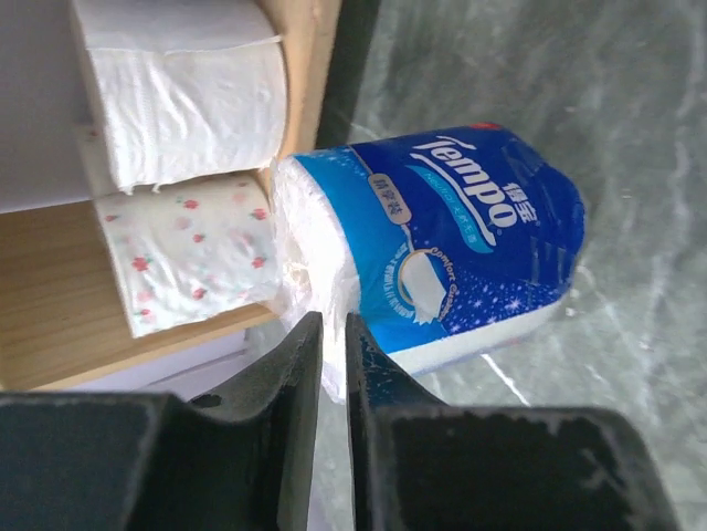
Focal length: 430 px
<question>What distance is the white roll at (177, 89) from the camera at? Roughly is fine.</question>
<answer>~23 cm</answer>
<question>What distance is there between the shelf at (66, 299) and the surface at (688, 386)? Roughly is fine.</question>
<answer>~42 cm</answer>
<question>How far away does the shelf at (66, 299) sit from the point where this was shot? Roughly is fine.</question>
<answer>~36 cm</answer>
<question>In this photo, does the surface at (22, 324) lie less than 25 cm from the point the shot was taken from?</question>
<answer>No</answer>
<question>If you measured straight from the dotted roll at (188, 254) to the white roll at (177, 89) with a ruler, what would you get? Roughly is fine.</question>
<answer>~11 cm</answer>
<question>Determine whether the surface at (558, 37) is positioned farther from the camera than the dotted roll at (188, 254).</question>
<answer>No</answer>
